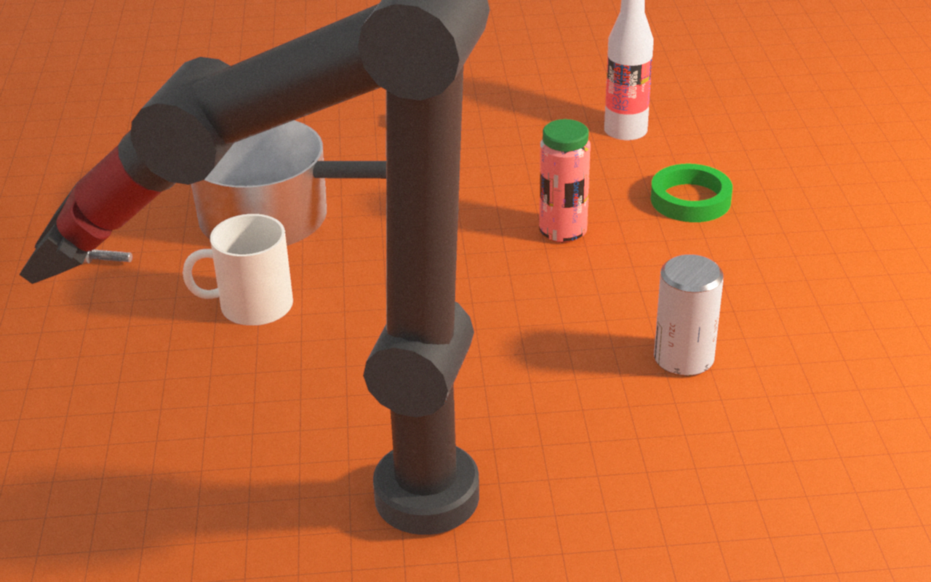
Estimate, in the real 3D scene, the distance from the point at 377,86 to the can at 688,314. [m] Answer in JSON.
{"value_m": 0.52}

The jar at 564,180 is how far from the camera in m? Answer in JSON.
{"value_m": 1.68}

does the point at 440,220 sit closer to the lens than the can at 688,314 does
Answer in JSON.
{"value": true}

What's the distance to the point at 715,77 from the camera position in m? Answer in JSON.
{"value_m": 2.07}

